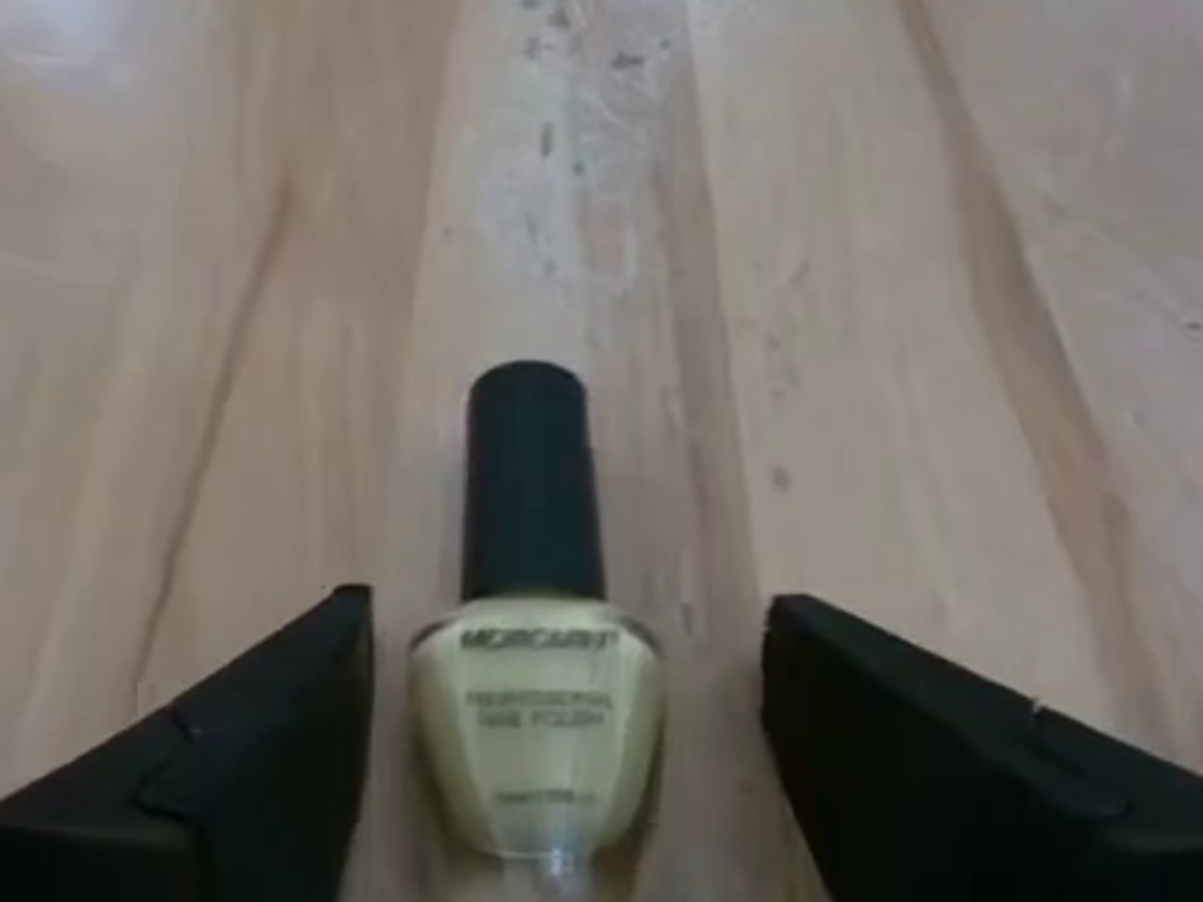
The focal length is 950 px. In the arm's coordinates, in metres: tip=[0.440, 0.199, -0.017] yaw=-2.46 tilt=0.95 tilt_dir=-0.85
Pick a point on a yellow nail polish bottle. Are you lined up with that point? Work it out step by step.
Yellow nail polish bottle: pixel (528, 701)
Going straight down, the gripper lands at: (560, 628)
Error right in the image ≈ -0.003 m
Error up in the image ≈ -0.015 m
Image right, in the arm's axes = (cos(yaw), sin(yaw)) = (cos(-2.46), sin(-2.46)) = (-0.777, -0.630)
Image up, in the arm's axes = (-sin(yaw), cos(yaw)) = (0.630, -0.777)
Move = error right × image right + error up × image up = -0.003 × (-0.777, -0.630) + (-0.015) × (0.630, -0.777) = (-0.007, 0.014) m
Target = tip + move = (0.440, 0.199) + (-0.007, 0.014) = (0.433, 0.213) m
Distance to move = √((-0.007)² + 0.014²) = 0.016 m
Lined up (within 0.02 m)? 0.016 < 0.02, so yes
